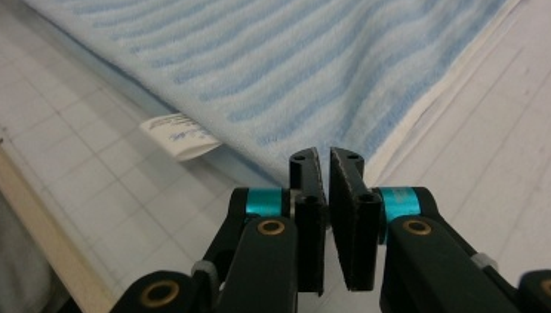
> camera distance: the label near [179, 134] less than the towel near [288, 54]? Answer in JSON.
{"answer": true}
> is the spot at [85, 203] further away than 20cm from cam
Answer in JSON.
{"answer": false}
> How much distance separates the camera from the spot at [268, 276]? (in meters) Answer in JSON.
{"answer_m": 0.054}
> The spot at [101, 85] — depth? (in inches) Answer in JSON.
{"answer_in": 7.1}
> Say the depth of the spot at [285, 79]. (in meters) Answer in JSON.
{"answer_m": 0.176}
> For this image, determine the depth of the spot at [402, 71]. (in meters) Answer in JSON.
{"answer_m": 0.178}
